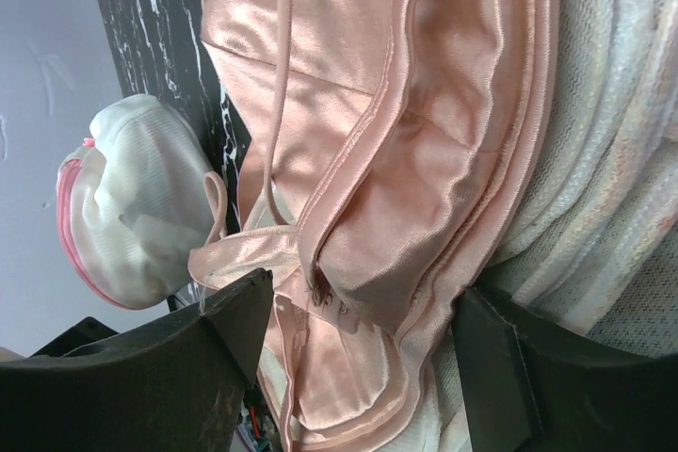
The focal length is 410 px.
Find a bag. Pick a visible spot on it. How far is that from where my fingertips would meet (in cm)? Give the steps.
Where the fingertips would meet: at (357, 278), depth ~ 14.9 cm
Bag: at (133, 226), depth ~ 28.9 cm
Ahead = object depth - fingertip depth = 28.9 - 14.9 = 14.0 cm
Right of the fingertips ~ -16.8 cm
Down from the fingertips ~ -2.0 cm
Straight-line distance = sqrt(ahead**2 + right**2 + down**2) = sqrt(14.0**2 + (-16.8)**2 + (-2.0)**2) = 22.0 cm
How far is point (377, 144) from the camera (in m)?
0.117
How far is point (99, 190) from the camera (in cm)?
28.8
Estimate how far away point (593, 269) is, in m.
0.103
